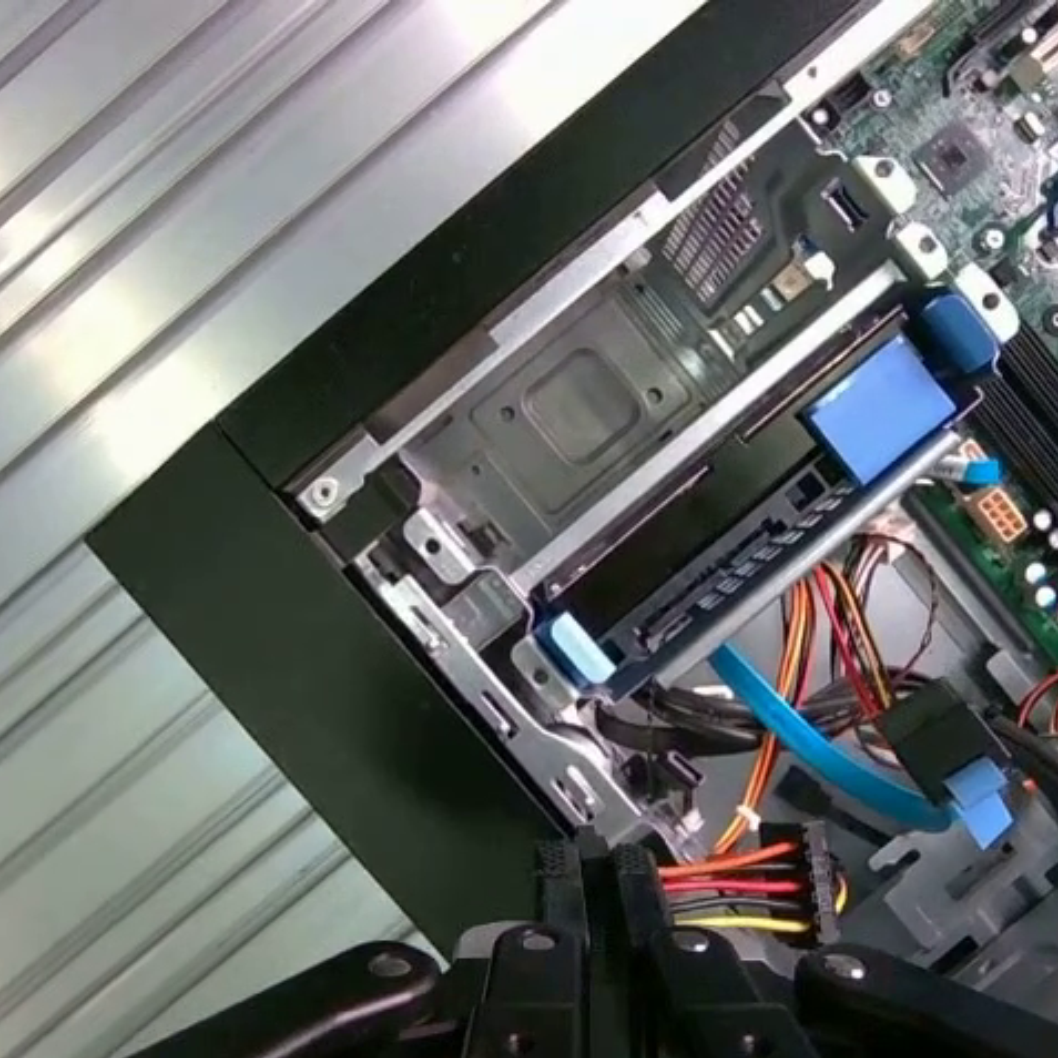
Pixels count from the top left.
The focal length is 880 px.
The processor chip @ column 952, row 156 width? Roughly is fine. Tell me briefly.
=> Around 0.02 meters, I'd say.
How far is the processor chip @ column 952, row 156 from me, looking through this camera? Roughly is fine. Tell me briefly.
=> 0.32 meters from the camera.
